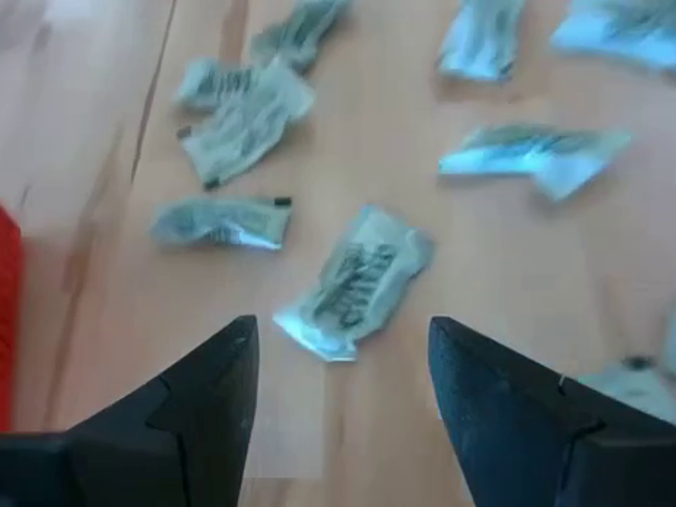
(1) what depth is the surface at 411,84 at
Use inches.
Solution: 8.0 inches
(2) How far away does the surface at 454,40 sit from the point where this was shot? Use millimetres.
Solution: 200 millimetres
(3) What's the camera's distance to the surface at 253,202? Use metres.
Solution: 0.179 metres
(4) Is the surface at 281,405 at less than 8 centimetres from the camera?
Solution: Nope
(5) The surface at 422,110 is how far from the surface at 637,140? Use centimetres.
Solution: 7.7 centimetres
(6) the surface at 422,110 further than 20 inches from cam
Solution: Nope
